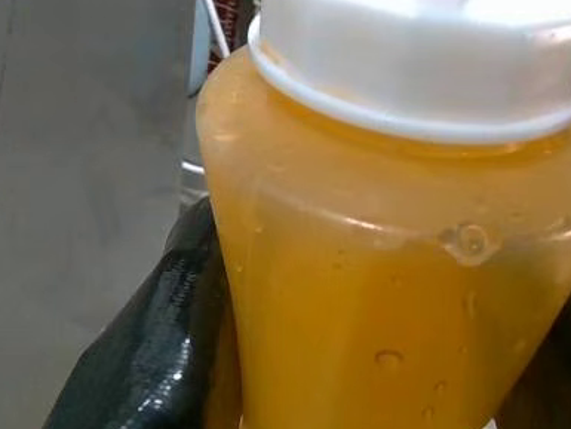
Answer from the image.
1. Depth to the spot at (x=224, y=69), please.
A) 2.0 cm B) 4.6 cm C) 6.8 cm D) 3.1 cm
C
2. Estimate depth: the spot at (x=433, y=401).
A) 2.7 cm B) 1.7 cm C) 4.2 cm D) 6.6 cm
D
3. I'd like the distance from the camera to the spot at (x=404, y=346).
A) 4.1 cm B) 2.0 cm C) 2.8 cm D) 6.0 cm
D
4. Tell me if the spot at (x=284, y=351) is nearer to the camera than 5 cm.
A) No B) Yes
A
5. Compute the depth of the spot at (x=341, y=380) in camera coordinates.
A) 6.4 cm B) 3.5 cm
A
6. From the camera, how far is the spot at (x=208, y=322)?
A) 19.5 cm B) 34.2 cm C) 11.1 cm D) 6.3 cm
D
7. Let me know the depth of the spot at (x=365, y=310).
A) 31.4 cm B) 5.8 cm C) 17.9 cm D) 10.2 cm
B
